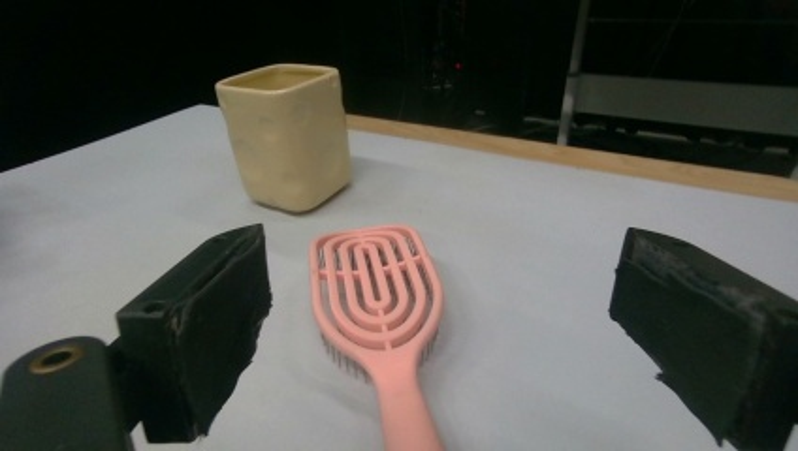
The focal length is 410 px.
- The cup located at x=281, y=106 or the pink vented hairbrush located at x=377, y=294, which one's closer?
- the pink vented hairbrush
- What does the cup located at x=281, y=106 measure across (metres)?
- 0.100 metres
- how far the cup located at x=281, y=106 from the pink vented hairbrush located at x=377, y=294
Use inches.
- 6.5 inches
